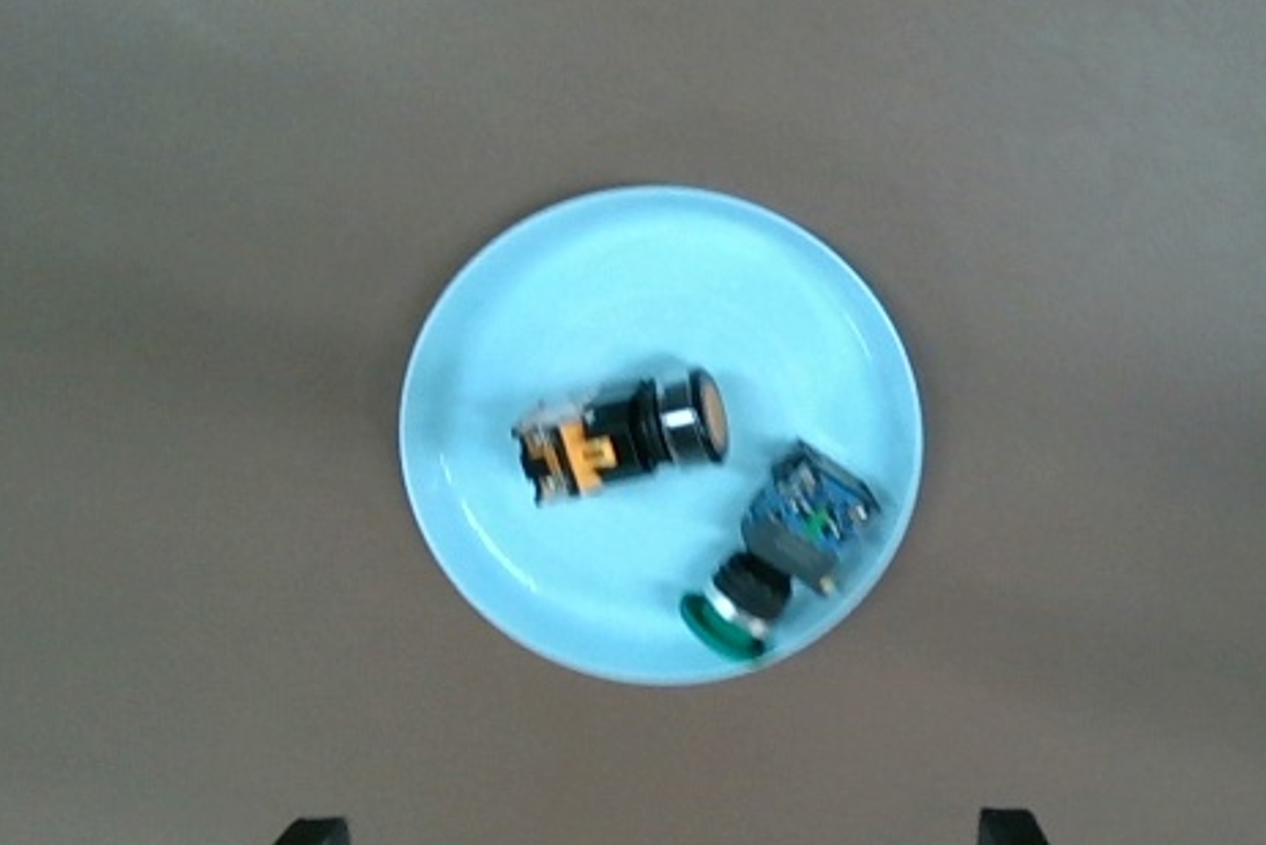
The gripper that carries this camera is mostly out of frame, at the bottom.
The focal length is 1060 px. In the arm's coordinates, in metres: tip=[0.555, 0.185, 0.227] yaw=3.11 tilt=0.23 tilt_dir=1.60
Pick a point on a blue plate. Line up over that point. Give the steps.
Blue plate: pixel (660, 283)
Spot straight below the gripper: (696, 432)
Offset right in the picture ~ -0.012 m
Offset up in the picture ~ 0.043 m
Picture right, in the arm's axes = (cos(yaw), sin(yaw)) = (cos(3.11), sin(3.11)) = (-1.000, 0.032)
Picture up, in the arm's axes = (-sin(yaw), cos(yaw)) = (-0.032, -1.000)
Move = offset right * picture right + offset up * picture up = -0.012 * (-1.000, 0.032) + 0.043 * (-0.032, -1.000) = (0.011, -0.043) m
New position = tip + move = (0.555, 0.185) + (0.011, -0.043) = (0.566, 0.142) m
Length of the move = sqrt(0.011**2 + (-0.043)**2) = 0.044 m
Lined up to begin with (within 0.02 m)? 0.044 >= 0.02, so no
